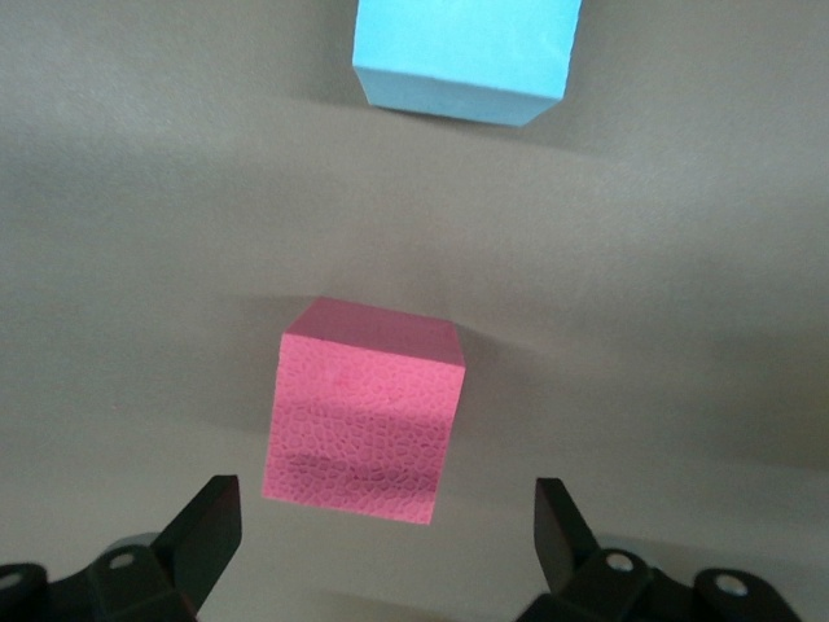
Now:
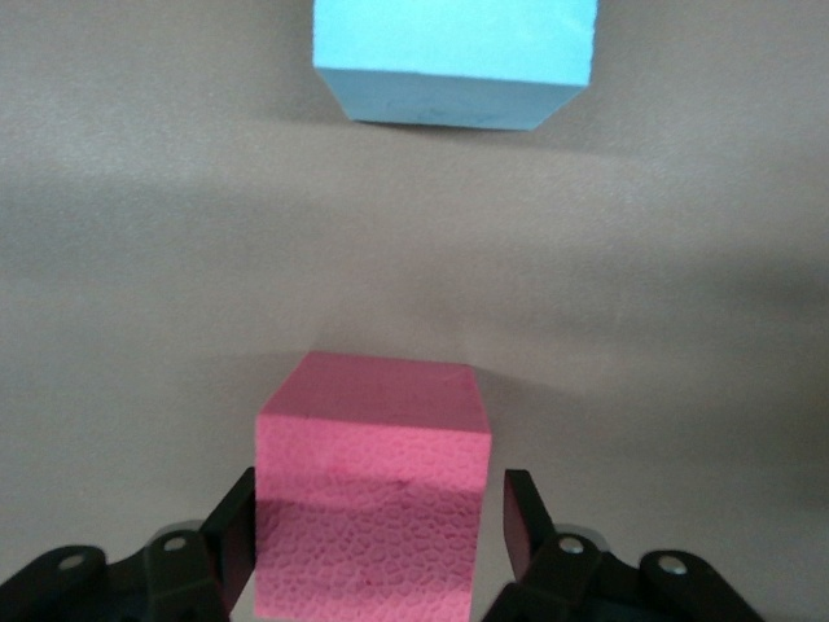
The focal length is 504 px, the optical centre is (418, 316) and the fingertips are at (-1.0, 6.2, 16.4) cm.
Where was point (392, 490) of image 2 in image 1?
[383, 404]
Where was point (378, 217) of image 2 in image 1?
[387, 189]
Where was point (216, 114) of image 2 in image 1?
[256, 90]
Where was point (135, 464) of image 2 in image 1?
[162, 386]
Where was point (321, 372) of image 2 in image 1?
[331, 312]
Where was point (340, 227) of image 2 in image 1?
[353, 195]
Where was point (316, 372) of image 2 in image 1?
[326, 311]
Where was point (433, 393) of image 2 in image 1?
[421, 336]
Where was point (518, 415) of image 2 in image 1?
[490, 365]
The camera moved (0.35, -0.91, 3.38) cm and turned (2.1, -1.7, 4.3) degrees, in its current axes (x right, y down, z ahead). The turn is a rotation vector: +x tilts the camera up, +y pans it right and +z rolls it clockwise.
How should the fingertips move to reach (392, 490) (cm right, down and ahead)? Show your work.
In image 1: (383, 404)
Lens distortion: small
Without the rotation = (383, 404) rotated by (-2.1, 1.7, -4.3) degrees = (405, 425)
Disparity in y = 425 - 490 = -65 px
Pixels from centre = 425 - 316 = 109 px
Depth = (focal length × move down - pixels from centre × move ahead) / disparity = (504 × (-0.91) - 109 × 3.38) / (-65) = (-458.64 - 368.42) / (-65) = -827.06 / (-65) = 12.7 cm
Right of the camera = (x - centre x) × depth / focal length = (392 - 418) × 12.7 / 504 = -0.7 cm
Down from the camera = (y - centre y) × depth / focal length = (490 - 316) × 12.7 / 504 = 4.4 cm
Offset = (right, down, depth) - fingertips = (-0.7, 4.4, 12.7) - (-1.0, 6.2, 16.4) = (0.3, -1.8, -3.7) cm
Between the fingers? no
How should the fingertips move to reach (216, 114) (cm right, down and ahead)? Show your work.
In image 1: (256, 90)
Lens distortion: small
Without the rotation = (256, 90) rotated by (-2.1, 1.7, -4.3) degrees = (259, 126)
Disparity in x = 259 - 216 = 43 px
Pixels from centre = 259 - 418 = -159 px
Depth = (focal length × move right - pixels from centre × move ahead) / disparity = (504 × 0.35 - (-159) × 3.38) / 43 = (176.4 - (-537.42)) / 43 = 713.82 / 43 = 16.6 cm
Right of the camera = (x - centre x) × depth / focal length = (216 - 418) × 16.6 / 504 = -6.7 cm
Down from the camera = (y - centre y) × depth / focal length = (114 - 316) × 16.6 / 504 = -6.7 cm
Offset = (right, down, depth) - fingertips = (-6.7, -6.7, 16.6) - (-1.0, 6.2, 16.4) = (-5.7, -12.9, 0.2) cm
Between the fingers? no
